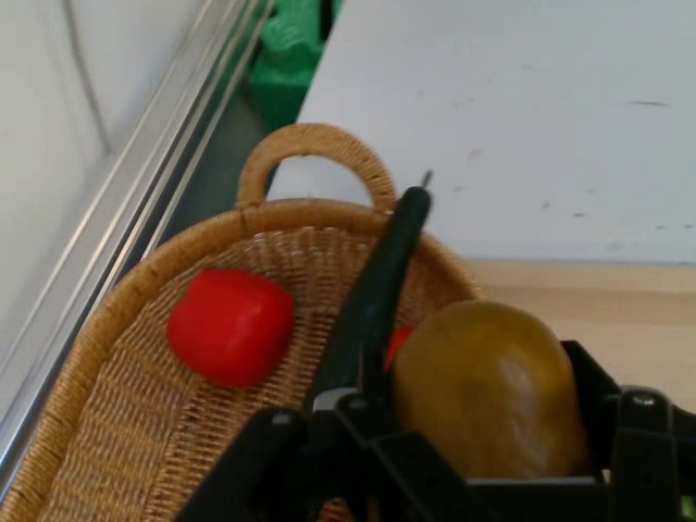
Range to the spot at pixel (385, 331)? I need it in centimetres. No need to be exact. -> Roughly 37 cm.
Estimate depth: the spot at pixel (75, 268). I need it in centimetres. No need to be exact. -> Maybe 57 cm.
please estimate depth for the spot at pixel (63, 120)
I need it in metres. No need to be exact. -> It's 0.60 m away.
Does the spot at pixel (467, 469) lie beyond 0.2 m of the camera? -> No.
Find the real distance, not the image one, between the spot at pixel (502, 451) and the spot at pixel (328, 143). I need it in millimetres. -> About 277 mm apart.
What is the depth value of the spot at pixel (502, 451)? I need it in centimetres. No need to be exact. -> It's 14 cm away.
